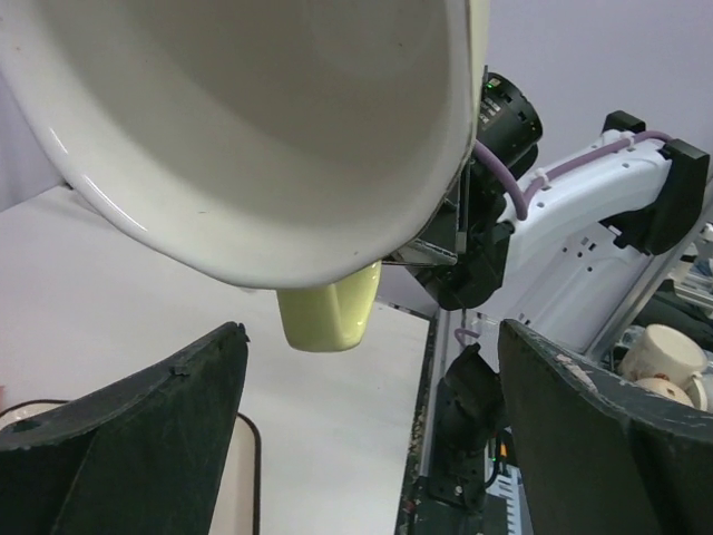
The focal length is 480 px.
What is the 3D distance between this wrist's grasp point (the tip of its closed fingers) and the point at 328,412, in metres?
0.496

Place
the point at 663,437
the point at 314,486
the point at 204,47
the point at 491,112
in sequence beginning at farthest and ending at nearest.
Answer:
1. the point at 314,486
2. the point at 491,112
3. the point at 204,47
4. the point at 663,437

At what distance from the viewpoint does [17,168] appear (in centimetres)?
79.1

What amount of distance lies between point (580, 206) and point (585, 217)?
1.7 cm

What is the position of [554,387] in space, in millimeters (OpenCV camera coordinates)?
(40, 24, 96)

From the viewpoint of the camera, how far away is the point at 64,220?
0.790m

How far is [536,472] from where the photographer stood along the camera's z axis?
107 millimetres

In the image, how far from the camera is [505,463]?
620mm

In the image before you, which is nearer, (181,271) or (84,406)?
(84,406)

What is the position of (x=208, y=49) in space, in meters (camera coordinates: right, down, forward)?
(-0.035, -0.051, 0.115)

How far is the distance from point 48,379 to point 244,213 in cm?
56.8

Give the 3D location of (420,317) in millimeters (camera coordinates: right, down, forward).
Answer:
(113, 87, 844)

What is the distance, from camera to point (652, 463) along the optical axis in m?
0.062

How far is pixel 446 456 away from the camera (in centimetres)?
59.4

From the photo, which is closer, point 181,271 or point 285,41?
point 285,41

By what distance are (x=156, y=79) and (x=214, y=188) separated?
28mm

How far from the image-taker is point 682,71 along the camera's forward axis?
24.28 inches

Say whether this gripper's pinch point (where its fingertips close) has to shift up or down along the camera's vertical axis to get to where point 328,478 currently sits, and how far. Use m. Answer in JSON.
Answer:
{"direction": "down", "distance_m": 0.218}

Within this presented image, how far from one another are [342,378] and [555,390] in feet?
1.939

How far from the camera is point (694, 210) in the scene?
43.4cm

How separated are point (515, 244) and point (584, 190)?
8.1 centimetres

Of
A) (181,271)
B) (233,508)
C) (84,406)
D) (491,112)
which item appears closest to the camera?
(84,406)

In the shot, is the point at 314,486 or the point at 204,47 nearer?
the point at 204,47

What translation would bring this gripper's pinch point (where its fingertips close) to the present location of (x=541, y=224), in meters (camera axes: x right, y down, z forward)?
(0.138, -0.052, 0.214)

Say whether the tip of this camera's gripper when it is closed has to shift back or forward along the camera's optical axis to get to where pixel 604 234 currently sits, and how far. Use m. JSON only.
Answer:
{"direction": "forward", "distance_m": 0.313}

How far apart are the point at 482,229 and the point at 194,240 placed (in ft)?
0.838

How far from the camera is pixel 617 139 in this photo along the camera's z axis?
0.409m
